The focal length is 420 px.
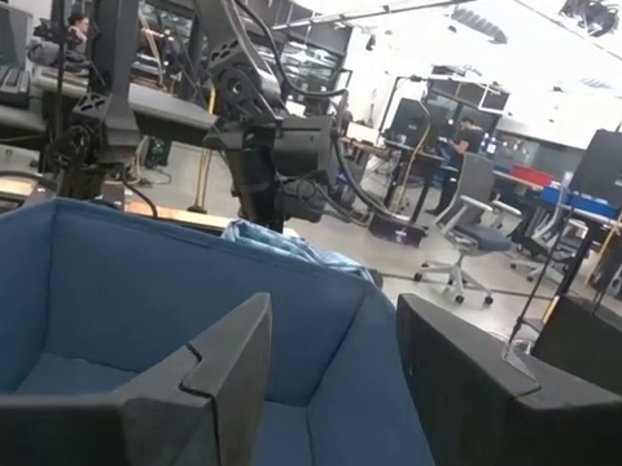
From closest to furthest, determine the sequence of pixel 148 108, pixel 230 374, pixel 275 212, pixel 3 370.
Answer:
pixel 230 374 < pixel 3 370 < pixel 275 212 < pixel 148 108

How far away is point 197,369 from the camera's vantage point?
0.213ft

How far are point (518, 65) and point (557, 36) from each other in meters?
0.435

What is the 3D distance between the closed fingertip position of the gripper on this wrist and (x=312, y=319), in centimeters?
25.8

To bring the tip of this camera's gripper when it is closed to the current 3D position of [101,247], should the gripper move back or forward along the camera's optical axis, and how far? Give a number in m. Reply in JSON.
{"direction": "forward", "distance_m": 0.219}

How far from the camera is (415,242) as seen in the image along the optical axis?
4.144m

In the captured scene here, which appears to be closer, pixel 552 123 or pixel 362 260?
pixel 362 260

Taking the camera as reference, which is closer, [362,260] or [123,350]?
[123,350]

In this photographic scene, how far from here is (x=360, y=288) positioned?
1.176 feet

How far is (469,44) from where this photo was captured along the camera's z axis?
15.730 ft

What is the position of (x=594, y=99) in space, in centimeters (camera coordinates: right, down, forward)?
(300.2, -142.4, 449.8)

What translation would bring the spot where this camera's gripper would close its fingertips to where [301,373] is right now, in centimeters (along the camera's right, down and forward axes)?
(-1.7, 10.5, 26.2)

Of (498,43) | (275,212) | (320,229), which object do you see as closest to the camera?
(275,212)

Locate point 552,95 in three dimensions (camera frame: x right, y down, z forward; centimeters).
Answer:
(269.3, -153.9, 472.3)

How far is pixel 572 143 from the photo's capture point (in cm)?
467.4

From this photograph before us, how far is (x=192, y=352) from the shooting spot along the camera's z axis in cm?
7.1

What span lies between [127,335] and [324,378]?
0.172 meters

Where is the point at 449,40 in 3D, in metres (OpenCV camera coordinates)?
(1.571, -2.195, 4.819)

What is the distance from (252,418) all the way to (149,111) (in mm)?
973

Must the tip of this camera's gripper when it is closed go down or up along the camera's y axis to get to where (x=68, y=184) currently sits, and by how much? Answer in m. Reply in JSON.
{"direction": "up", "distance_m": 0.083}

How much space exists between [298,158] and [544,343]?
2332mm

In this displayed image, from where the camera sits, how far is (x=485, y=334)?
0.267 feet

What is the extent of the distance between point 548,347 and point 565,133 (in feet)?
11.067

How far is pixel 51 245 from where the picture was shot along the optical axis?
319 millimetres

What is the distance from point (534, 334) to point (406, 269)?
3.433 ft

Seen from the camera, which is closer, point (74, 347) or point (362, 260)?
point (74, 347)

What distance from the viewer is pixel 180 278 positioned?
0.339 m
